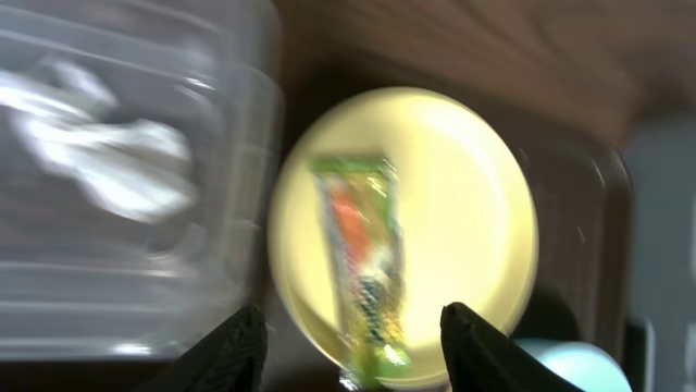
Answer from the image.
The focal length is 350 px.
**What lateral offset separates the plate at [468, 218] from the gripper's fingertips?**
right 86 mm

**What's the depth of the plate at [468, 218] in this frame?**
258 mm

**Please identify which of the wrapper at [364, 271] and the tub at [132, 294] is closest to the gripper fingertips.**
the wrapper

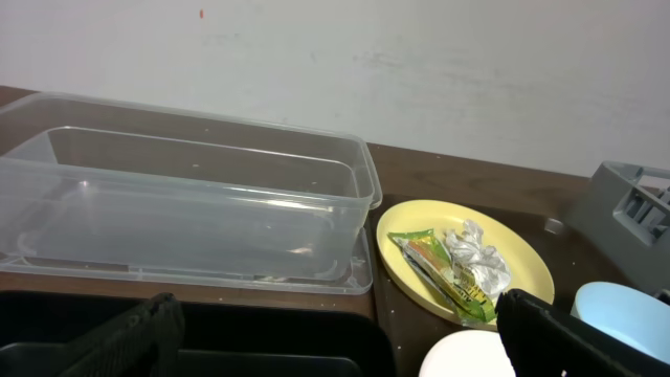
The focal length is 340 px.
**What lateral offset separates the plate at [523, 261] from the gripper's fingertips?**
right 205 mm

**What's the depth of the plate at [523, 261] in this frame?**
372 mm

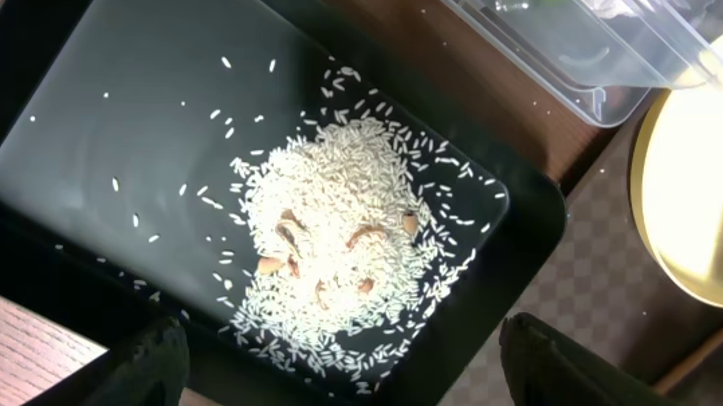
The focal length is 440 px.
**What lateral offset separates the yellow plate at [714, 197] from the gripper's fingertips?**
right 245 mm

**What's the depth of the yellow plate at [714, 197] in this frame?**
282 mm

